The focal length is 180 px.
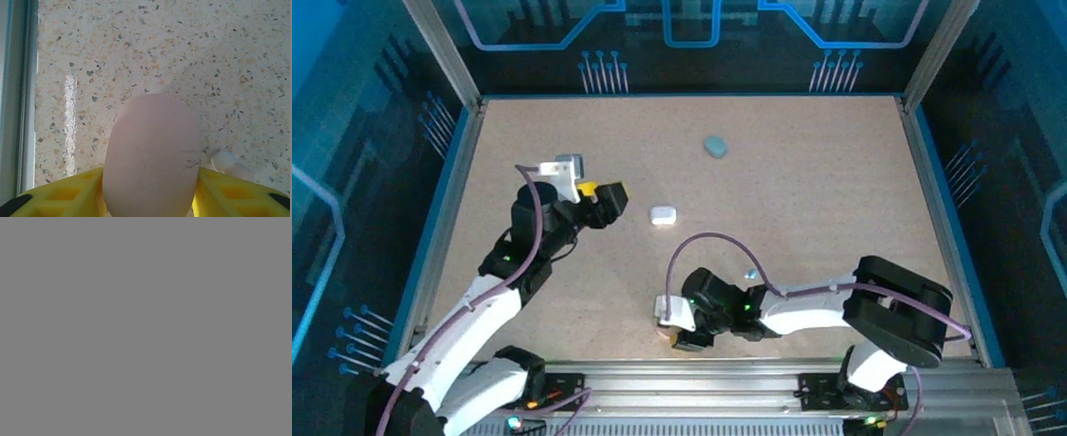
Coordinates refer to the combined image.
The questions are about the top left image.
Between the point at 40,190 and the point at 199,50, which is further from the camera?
the point at 199,50

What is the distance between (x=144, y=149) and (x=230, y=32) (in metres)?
0.102

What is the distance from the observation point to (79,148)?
0.323 ft

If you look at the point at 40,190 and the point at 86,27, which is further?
the point at 86,27

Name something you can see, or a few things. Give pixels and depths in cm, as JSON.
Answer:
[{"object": "pink case", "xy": [152, 144], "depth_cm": 7.3}]

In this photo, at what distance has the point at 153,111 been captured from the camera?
77 mm

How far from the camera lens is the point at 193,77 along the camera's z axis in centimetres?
11.1

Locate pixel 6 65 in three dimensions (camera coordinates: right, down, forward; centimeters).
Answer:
(-8.4, -2.7, 10.7)

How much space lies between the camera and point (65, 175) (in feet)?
0.312

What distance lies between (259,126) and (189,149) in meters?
0.061

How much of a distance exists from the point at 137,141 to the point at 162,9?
0.096 m

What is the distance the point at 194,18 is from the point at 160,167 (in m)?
0.103

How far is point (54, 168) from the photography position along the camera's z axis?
0.313ft

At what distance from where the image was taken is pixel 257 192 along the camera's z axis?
0.063 m

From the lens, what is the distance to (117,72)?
0.109 metres

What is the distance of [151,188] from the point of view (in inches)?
2.75

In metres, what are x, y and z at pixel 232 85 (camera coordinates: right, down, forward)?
(0.055, -0.016, 0.111)

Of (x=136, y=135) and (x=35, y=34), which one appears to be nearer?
(x=136, y=135)
